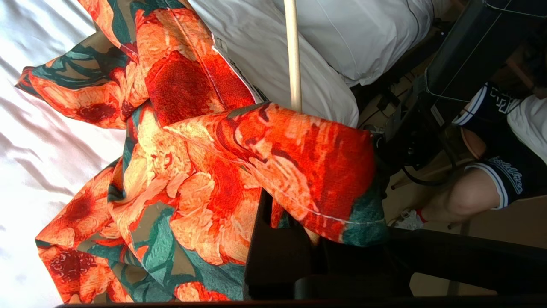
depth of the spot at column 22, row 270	0.290 metres
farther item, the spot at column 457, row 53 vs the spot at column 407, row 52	the spot at column 407, row 52
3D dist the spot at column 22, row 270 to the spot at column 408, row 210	1.346 metres
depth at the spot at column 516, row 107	0.944 metres
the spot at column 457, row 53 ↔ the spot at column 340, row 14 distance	0.836 metres
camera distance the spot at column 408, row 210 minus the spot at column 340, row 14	0.249 metres
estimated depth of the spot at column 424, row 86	0.373 metres
